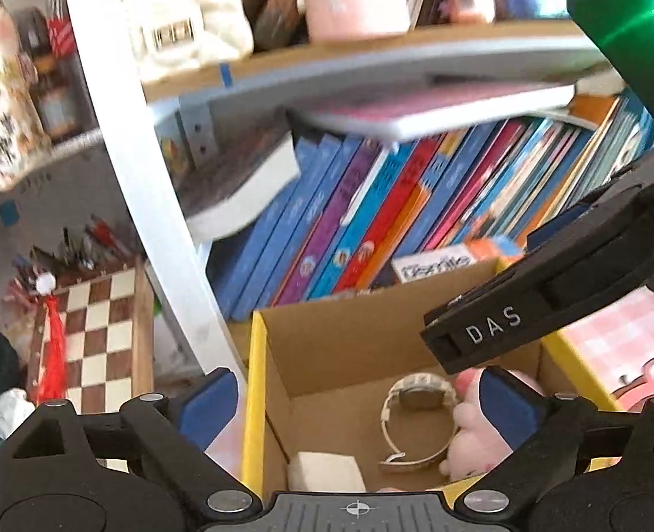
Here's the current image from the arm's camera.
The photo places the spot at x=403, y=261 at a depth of four hundred ninety-three millimetres.
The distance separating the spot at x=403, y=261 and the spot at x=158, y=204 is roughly two hundred seventy-four millimetres.
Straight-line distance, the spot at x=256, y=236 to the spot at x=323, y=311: one hundred thirty-one millimetres.
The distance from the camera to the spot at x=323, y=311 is four hundred one millimetres.
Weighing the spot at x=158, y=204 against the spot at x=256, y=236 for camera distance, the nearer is the spot at x=158, y=204.
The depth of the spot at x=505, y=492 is fifty-nine millimetres.
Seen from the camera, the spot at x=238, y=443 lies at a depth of four hundred eleven millimetres.
